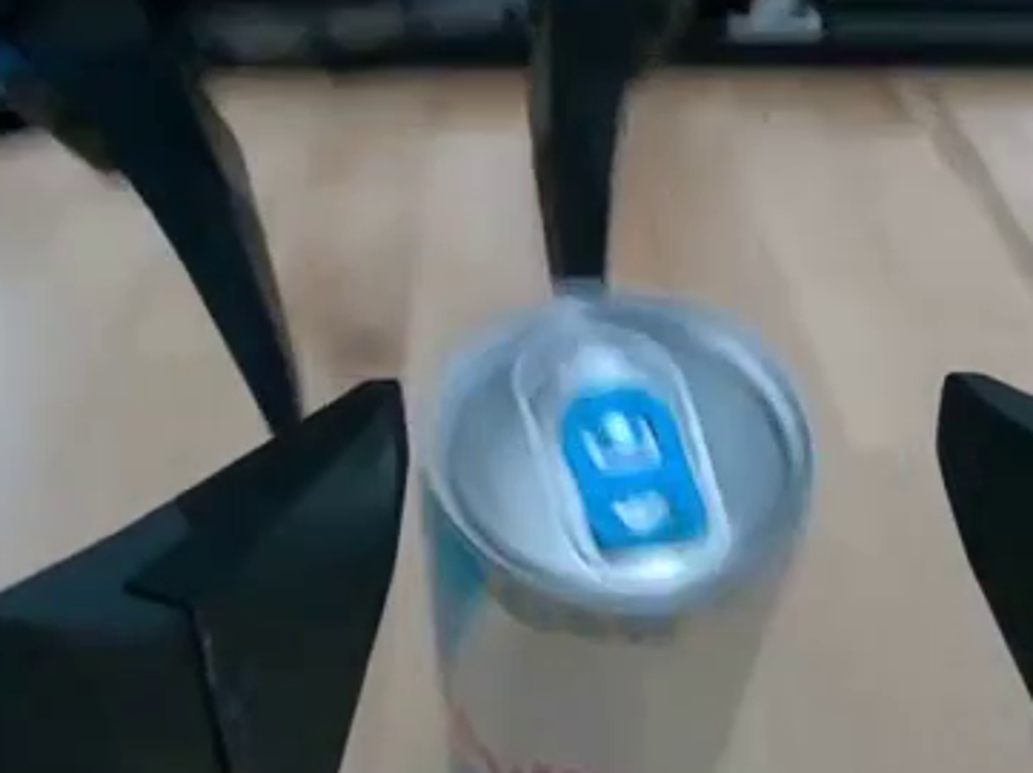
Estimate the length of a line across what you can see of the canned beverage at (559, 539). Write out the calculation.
Real size ≈ 4.6 cm
Opposite edges: (430, 539), (794, 539)
Size in the image = 794 - 430 = 364 px
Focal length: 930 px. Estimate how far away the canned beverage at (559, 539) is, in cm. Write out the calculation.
Distance from the camera = focal length * real size / size in the image = 930 * 4.6 / 364 = 11.8 cm
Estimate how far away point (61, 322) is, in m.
0.32
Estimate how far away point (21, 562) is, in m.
0.25
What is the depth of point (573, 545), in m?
0.11
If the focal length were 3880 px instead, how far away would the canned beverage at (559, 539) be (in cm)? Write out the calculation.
Distance from the camera = focal length * real size / size in the image = 3880 * 4.6 / 364 = 49.0 cm
